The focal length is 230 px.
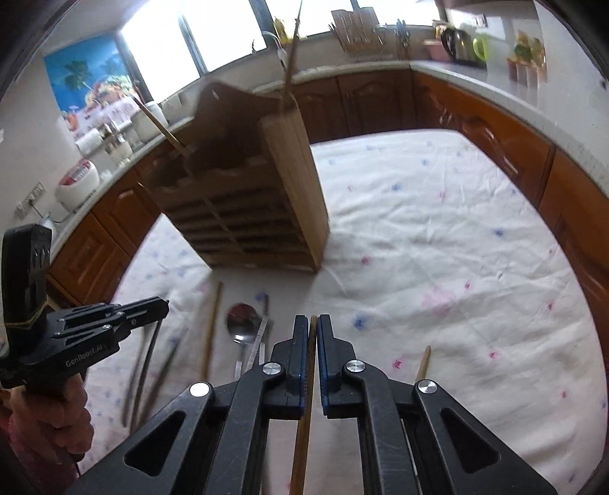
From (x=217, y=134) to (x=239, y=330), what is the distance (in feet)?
0.554

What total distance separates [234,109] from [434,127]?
832 millimetres

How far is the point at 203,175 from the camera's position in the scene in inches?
5.84

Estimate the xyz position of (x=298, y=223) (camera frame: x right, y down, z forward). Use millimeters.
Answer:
(-7, -27, 167)

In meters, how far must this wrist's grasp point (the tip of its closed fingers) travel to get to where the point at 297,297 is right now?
0.068

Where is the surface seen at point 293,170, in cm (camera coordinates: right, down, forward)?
(-1.0, -6.1, 15.1)

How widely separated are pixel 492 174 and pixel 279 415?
13.43 inches

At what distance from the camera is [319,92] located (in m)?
0.914

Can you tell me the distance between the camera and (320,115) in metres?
1.015

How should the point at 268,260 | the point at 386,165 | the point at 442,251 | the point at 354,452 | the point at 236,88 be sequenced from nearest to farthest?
the point at 354,452 < the point at 236,88 < the point at 442,251 < the point at 268,260 < the point at 386,165

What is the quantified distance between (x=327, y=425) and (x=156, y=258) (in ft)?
1.071

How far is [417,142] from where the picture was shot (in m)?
0.311

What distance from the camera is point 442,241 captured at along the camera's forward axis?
186mm

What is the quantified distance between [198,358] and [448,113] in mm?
800

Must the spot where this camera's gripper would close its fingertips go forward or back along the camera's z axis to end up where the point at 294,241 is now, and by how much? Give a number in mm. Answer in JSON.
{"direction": "forward", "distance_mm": 54}

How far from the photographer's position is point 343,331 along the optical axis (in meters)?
0.165

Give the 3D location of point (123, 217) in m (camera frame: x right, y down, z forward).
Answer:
(-0.955, -0.223, 0.910)

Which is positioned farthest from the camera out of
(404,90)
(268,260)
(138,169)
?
(138,169)

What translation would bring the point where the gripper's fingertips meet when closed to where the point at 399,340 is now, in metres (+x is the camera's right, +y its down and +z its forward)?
(0.062, 0.019, 0.018)

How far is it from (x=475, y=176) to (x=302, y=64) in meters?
1.617

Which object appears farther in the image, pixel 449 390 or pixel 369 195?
pixel 369 195

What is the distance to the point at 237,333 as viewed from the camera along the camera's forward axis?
0.579 ft

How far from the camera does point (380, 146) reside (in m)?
0.327

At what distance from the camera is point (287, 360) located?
3.33 inches

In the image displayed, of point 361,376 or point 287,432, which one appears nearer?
point 361,376

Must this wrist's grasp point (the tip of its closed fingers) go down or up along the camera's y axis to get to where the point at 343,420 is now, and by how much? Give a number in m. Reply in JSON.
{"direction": "down", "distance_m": 0.066}

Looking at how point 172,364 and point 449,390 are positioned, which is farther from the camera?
point 172,364
